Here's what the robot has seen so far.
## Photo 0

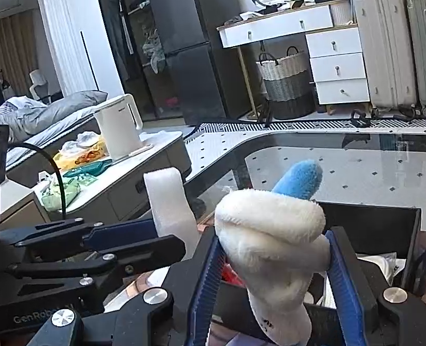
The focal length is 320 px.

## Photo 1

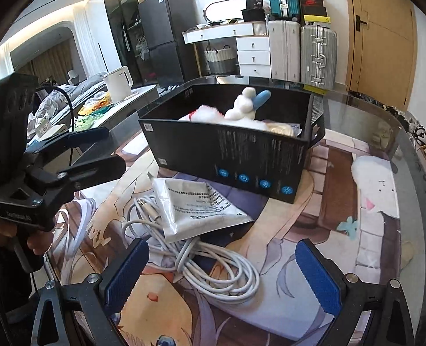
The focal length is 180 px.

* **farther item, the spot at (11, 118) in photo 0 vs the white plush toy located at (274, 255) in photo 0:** the spot at (11, 118) in photo 0
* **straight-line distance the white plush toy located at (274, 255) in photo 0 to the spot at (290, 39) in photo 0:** 244 centimetres
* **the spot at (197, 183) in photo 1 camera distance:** 16 centimetres
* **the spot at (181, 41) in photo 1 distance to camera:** 175 centimetres
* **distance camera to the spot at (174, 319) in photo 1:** 10 centimetres
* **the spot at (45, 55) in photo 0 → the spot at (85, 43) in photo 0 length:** 134 centimetres
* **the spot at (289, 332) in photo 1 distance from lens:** 8 centimetres
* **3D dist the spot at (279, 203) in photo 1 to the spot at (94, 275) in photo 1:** 16 centimetres
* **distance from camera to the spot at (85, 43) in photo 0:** 320 centimetres
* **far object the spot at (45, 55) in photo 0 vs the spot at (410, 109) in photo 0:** the spot at (45, 55) in photo 0
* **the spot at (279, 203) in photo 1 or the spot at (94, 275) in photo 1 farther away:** the spot at (279, 203) in photo 1
